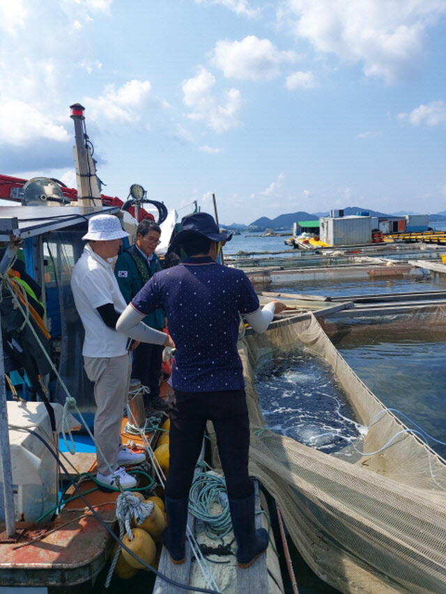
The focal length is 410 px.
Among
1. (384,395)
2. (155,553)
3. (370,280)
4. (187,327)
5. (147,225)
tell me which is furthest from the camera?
(370,280)

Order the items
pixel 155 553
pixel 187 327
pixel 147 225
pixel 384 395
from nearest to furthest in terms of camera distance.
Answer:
pixel 187 327
pixel 155 553
pixel 147 225
pixel 384 395

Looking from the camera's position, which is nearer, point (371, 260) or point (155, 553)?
point (155, 553)

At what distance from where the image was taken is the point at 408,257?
78.9ft

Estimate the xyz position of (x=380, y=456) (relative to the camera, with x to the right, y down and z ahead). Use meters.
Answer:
(1.51, 1.52, 3.95)

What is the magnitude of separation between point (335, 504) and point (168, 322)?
1805 mm

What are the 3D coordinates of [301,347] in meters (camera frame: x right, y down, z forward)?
(1.67, 1.07, 8.79)

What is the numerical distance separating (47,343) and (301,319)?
22.2ft

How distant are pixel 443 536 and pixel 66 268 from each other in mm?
3633

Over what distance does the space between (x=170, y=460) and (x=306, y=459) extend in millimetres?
1286

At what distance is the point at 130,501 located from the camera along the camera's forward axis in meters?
2.64

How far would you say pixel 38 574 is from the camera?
232cm

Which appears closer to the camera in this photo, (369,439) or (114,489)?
(114,489)

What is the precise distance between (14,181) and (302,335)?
723cm

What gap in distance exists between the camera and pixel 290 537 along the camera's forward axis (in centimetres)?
335

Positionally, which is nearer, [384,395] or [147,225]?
[147,225]

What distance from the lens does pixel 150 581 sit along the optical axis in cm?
283

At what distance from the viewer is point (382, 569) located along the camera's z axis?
2799 mm

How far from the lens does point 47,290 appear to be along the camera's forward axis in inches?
160

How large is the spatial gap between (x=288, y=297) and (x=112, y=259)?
952 centimetres

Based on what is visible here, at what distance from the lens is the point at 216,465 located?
11.5ft

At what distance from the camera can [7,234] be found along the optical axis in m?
2.07

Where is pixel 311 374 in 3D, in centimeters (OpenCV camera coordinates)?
(170, 149, 791)
